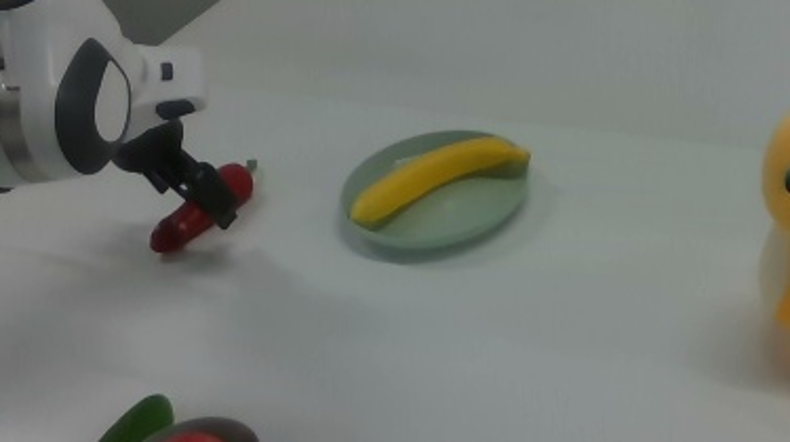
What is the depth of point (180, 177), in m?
1.22
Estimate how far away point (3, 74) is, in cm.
103.1
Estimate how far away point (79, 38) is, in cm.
104.2
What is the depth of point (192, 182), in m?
1.20
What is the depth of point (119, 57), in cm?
110.2
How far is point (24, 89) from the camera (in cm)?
100.7
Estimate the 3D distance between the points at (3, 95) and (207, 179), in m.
0.24
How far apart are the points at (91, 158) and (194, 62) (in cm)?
16.4
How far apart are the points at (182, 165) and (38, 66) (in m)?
0.23
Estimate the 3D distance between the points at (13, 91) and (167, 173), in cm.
24.0
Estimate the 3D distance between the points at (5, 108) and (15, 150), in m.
0.03
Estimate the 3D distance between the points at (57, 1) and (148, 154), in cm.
20.2
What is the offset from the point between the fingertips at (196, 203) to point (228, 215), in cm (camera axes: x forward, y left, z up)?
-4.1, -4.2, -1.2
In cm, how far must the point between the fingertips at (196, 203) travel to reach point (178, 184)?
8.3
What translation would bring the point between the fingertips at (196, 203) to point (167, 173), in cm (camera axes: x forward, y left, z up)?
-8.7, 0.7, 3.0
